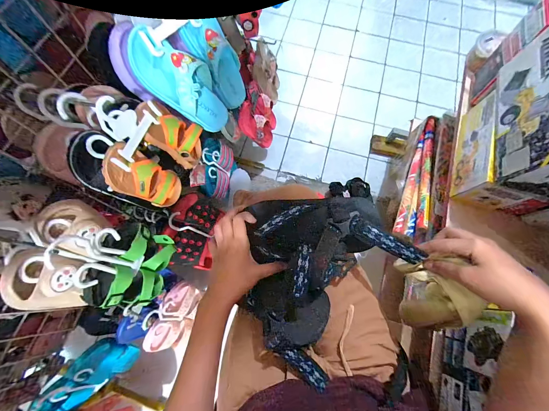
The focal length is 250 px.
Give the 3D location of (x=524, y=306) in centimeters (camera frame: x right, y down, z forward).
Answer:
(25.0, 10.1, 24.7)

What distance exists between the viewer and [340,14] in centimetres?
155.2

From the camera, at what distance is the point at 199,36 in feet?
1.379

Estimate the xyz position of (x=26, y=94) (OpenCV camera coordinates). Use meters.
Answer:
(-0.381, -0.170, 0.380)

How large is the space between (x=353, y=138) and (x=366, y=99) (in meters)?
0.275

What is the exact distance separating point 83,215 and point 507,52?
92.2 cm

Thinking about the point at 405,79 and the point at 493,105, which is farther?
the point at 405,79

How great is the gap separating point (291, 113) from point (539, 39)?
3.084 feet

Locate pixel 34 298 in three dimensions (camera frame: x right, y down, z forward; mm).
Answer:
(-336, 130, 347)

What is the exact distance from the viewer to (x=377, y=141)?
1.232m

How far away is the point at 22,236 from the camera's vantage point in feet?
1.135

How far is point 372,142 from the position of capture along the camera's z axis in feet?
4.077

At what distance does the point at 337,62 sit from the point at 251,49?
0.687 metres

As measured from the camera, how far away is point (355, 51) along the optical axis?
1.460 metres

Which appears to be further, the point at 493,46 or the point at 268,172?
the point at 268,172

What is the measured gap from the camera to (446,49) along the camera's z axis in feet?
4.792

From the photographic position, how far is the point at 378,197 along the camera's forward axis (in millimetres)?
1148

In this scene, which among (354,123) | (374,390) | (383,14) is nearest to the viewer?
(374,390)

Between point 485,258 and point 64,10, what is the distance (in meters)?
0.711

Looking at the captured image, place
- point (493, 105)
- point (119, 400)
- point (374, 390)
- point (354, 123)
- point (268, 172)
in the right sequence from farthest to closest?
point (354, 123), point (268, 172), point (119, 400), point (493, 105), point (374, 390)

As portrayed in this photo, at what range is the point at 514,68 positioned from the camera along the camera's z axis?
0.508 m

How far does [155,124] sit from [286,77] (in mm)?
1141
